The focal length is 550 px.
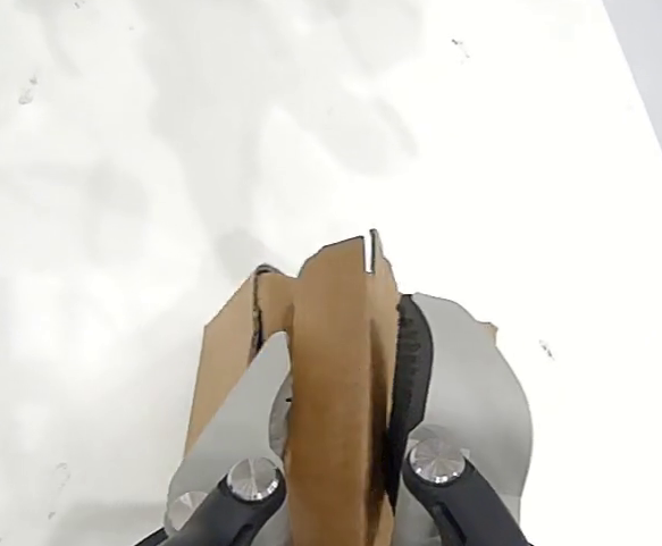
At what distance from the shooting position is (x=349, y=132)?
274 mm

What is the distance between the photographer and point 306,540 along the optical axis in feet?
0.322

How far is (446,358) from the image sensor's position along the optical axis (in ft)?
0.325

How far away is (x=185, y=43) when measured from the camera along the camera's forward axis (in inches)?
10.23

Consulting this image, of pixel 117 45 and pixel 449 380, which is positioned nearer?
pixel 449 380

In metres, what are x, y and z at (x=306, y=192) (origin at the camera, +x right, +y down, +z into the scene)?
(-0.017, -0.034, 0.256)

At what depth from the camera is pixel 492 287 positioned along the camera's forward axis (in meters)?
0.274

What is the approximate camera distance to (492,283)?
27.5cm

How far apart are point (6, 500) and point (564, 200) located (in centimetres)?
29.8

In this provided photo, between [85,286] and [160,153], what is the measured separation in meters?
0.065

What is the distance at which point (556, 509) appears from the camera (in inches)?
9.76

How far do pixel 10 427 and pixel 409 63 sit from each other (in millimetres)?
250

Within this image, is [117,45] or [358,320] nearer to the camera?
[358,320]

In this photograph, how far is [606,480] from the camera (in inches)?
10.31

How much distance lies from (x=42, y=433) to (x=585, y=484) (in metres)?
0.245

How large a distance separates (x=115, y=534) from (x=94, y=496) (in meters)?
0.015

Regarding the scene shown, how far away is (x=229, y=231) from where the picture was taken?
0.239m

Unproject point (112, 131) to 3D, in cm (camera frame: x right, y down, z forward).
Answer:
(-9.4, -5.6, 23.6)

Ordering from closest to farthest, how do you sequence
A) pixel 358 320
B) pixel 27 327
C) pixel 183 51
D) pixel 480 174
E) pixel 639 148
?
pixel 358 320, pixel 27 327, pixel 183 51, pixel 480 174, pixel 639 148

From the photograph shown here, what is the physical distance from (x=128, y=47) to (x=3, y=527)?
0.198m

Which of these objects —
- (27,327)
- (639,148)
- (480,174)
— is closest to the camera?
(27,327)

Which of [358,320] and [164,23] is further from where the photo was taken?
[164,23]

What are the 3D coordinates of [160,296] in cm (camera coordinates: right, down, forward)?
(-7.2, 1.2, 22.0)
